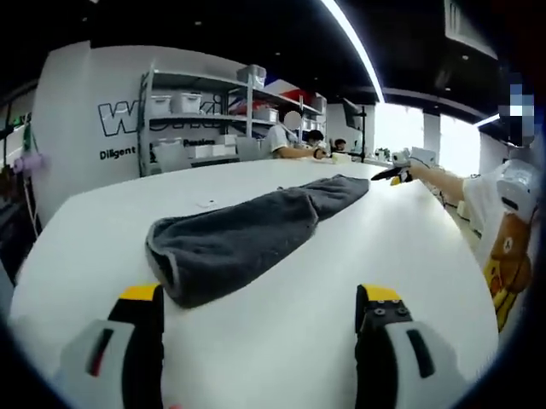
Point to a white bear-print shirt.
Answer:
(505, 247)

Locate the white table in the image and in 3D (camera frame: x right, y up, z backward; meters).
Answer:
[409, 256], at (0.213, -0.076, -0.207)

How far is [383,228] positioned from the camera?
296mm

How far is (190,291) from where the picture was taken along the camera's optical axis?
0.438 ft

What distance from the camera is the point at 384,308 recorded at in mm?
67

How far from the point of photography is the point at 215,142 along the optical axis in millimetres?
2623

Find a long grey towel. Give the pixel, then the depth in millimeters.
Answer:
(243, 238), 226 millimeters

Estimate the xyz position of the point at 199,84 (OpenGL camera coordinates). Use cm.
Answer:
(-104.4, 178.3, -206.0)

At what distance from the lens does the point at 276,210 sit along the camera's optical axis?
29.1cm

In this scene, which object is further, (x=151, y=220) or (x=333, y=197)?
(x=333, y=197)

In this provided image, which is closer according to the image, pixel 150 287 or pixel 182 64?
pixel 150 287

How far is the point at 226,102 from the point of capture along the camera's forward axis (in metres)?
2.801

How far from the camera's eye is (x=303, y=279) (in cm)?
18.3

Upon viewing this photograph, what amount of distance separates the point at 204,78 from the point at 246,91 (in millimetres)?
977

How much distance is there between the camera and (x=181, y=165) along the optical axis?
4.587 feet

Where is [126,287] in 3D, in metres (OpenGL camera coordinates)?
(-0.160, -0.090, -0.138)

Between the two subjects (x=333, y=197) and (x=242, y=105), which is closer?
(x=333, y=197)

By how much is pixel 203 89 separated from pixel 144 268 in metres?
3.050

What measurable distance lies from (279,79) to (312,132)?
276.3cm

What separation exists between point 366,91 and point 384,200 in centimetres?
664.0
